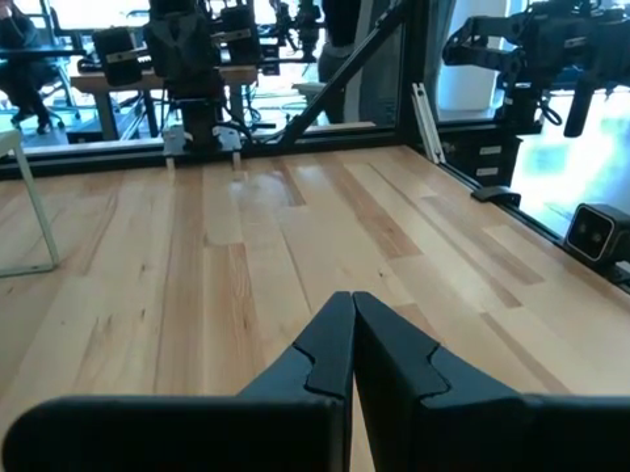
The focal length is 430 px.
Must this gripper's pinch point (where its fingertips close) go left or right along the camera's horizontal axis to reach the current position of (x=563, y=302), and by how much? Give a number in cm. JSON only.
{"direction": "right", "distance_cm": 20.5}

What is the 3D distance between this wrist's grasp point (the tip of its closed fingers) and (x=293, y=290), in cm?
28.2

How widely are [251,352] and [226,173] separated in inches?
15.85

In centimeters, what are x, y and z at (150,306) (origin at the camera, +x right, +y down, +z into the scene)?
(-14.3, 6.1, 36.9)

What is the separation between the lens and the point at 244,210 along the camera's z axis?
542 millimetres

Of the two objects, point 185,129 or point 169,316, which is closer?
point 169,316

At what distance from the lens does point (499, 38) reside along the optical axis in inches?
35.06

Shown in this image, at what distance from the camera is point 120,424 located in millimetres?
35

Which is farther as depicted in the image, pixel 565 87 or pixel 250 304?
pixel 565 87

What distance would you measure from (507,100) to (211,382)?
0.803 meters

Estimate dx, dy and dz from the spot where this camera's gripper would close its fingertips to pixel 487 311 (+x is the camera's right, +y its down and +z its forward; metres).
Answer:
(0.135, 0.043, 0.247)

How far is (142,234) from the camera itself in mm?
491

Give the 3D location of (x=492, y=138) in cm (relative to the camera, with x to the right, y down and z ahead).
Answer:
(34.8, -19.1, 83.0)

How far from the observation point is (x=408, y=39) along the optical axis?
710mm

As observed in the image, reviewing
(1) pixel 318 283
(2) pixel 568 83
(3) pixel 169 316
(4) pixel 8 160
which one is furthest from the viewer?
(2) pixel 568 83

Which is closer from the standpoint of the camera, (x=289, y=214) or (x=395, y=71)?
(x=289, y=214)

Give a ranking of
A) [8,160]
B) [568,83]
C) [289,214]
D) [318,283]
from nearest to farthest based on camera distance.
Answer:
[318,283]
[289,214]
[8,160]
[568,83]

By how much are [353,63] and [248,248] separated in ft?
1.348

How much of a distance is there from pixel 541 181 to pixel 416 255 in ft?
9.293

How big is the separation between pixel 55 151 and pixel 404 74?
620 mm

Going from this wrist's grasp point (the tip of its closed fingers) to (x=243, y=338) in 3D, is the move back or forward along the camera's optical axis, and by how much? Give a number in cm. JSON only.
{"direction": "forward", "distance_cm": 22.2}

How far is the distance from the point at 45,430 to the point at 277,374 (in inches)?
1.38

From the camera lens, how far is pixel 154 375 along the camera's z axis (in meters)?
0.299

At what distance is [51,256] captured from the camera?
0.418 meters

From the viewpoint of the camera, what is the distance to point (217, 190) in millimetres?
603

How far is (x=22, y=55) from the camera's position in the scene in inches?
131.70

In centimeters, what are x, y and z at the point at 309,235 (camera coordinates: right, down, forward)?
(-0.7, -0.1, 48.2)
